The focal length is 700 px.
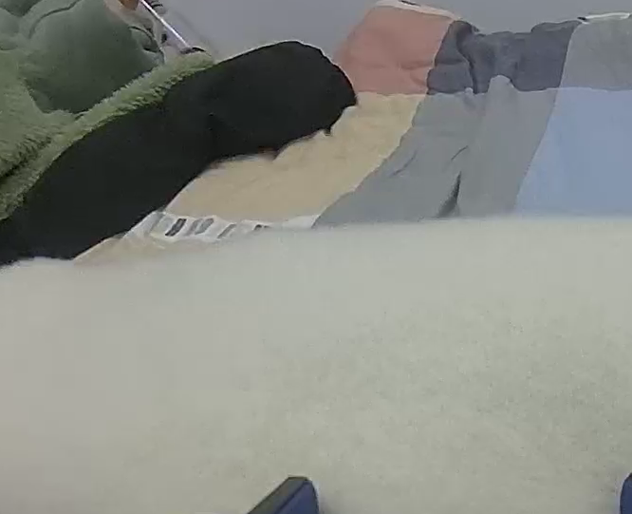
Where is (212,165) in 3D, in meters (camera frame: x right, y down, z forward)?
(-0.096, -0.083, 0.638)

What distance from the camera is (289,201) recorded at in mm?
536

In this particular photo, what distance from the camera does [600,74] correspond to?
542 mm

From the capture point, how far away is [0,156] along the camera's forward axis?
642mm

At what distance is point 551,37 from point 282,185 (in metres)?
0.31

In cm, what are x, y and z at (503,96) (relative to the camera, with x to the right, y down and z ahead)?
(15.3, -13.7, 56.9)

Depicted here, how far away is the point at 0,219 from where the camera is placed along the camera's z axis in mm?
628

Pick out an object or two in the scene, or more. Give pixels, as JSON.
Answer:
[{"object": "cream garment", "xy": [456, 354]}]

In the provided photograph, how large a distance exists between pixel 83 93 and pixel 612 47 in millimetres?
559

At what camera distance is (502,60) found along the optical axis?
63.4 cm

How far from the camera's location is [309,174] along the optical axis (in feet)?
1.88

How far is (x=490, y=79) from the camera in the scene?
60.6 cm

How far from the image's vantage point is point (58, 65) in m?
0.74
